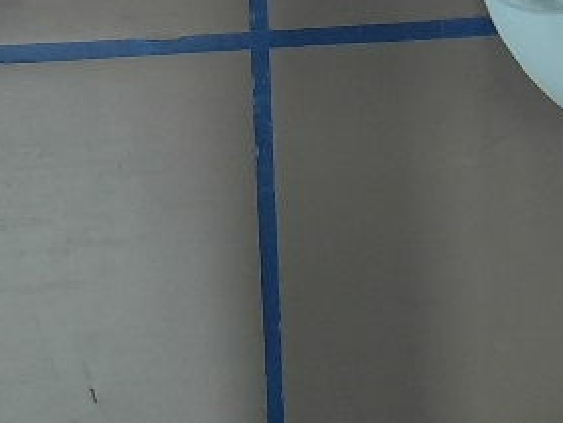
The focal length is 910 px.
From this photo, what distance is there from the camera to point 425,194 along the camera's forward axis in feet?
1.690

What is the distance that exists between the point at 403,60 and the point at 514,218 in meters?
0.109

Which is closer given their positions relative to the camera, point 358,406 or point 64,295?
point 64,295

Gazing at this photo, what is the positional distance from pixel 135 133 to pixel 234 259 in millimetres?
89

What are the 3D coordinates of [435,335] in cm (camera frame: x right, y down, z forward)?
(8.6, 6.9, 53.3)

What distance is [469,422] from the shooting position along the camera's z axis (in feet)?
1.794

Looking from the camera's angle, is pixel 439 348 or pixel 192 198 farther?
pixel 439 348

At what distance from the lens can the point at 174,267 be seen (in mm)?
508

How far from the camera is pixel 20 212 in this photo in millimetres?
491

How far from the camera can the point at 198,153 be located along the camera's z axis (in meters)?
0.495

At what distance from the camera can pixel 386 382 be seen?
0.536m

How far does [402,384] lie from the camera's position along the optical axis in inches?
21.14

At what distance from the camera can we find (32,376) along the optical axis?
20.13 inches

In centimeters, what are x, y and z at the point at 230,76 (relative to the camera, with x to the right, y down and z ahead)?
(-2.8, -7.3, 48.8)

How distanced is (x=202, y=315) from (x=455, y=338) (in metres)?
0.144

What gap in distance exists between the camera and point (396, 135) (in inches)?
19.93

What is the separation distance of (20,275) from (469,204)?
0.251 m

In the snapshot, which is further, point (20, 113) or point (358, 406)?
point (358, 406)

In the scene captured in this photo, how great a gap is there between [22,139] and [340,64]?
6.96 inches

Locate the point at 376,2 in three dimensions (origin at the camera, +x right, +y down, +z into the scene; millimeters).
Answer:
(50, -111, 489)

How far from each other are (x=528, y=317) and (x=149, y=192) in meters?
0.225
